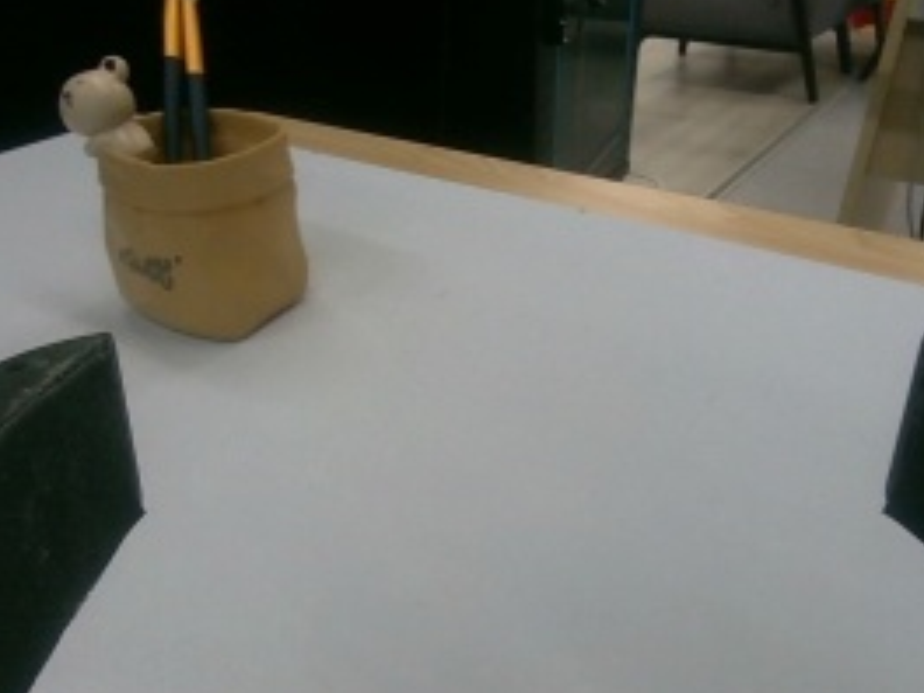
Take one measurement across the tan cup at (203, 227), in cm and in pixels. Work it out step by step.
Real size ≈ 7.9 cm
Edge pixels: (106, 243), (296, 213)
Size in pixels = √((296 - 106)² + (243 - 213)²) = 192 px
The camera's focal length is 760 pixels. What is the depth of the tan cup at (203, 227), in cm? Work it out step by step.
Depth = focal length · real size / size in pixels = 760 · 7.9 / 192 = 31.3 cm
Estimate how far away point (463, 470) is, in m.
0.250
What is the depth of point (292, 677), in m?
0.189
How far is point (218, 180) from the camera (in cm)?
28.1
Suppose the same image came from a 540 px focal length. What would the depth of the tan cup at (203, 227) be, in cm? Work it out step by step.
Depth = focal length · real size / size in pixels = 540 · 7.9 / 192 = 22.2 cm
